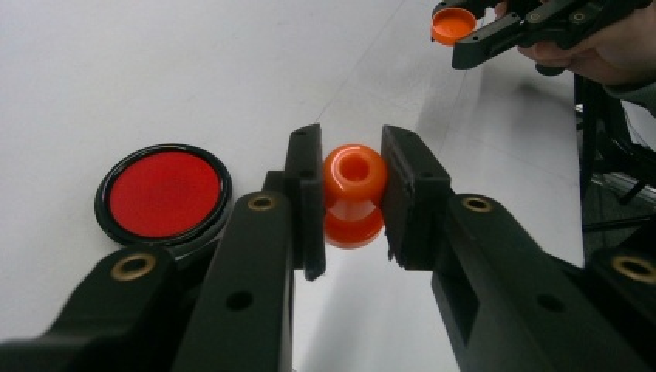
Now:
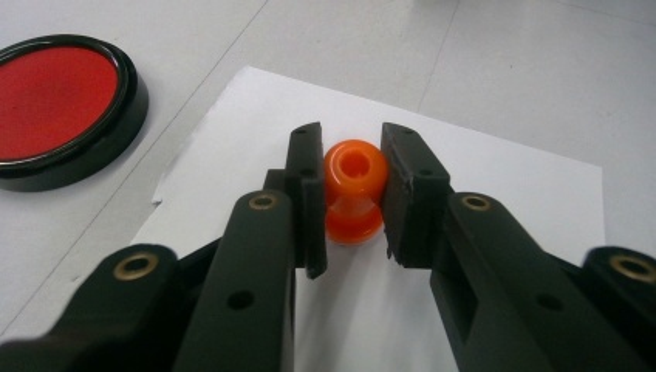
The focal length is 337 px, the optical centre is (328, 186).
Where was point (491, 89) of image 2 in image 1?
hidden
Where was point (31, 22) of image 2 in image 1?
[141, 123]
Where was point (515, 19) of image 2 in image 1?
[478, 164]
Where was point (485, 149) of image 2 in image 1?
hidden
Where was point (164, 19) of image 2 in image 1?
[239, 133]
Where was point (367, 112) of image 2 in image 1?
hidden
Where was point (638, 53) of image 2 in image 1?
[550, 198]
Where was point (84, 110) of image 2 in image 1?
[197, 205]
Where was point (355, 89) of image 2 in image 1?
hidden
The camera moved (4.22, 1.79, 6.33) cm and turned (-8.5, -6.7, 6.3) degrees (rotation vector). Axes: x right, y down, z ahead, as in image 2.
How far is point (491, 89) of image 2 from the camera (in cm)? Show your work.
In image 1: hidden, so can't triangulate
Depth by eye ≈ 14.6 cm
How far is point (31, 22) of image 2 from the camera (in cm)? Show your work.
In image 1: (141, 123)
Lens distortion: small
Corrected for the turn = (141, 123) rotated by (8.5, 6.7, -6.3) degrees = (176, 93)
Shift in x = 176 - 31 = 145 px
Pixels from centre = 176 - 328 = -152 px
Depth = (focal length * move right - pixels from centre * move ahead) / shift = (337 * 4.22 - (-152) * 6.33) / 145 = (1422.14 - (-962.16)) / 145 = 2384.3 / 145 = 16.4 cm
